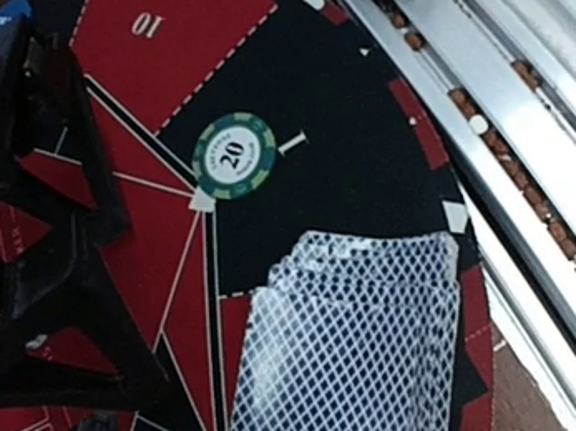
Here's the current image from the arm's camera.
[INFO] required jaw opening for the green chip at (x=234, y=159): 3.9 centimetres.
